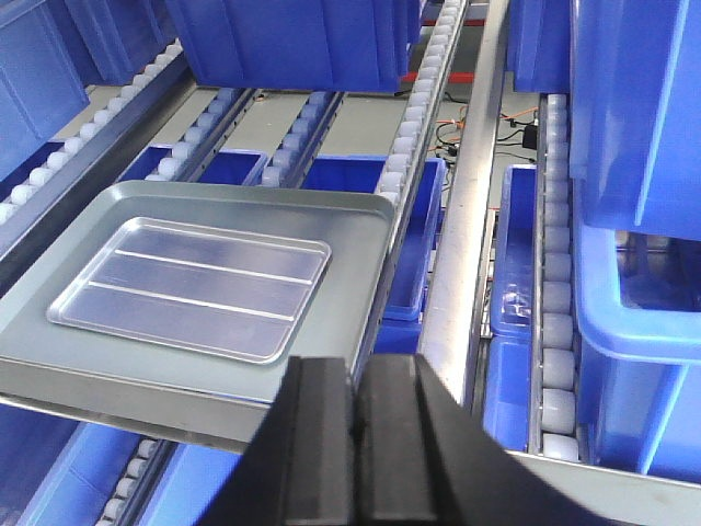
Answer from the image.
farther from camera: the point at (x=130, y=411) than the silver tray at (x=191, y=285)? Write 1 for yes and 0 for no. 0
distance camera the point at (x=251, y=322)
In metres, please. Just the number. 0.457
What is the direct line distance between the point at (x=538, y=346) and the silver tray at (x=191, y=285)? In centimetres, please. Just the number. 31.1
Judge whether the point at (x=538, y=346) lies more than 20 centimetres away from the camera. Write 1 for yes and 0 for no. 1
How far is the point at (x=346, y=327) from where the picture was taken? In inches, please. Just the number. 17.6
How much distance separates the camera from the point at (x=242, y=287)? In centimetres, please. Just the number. 49.1
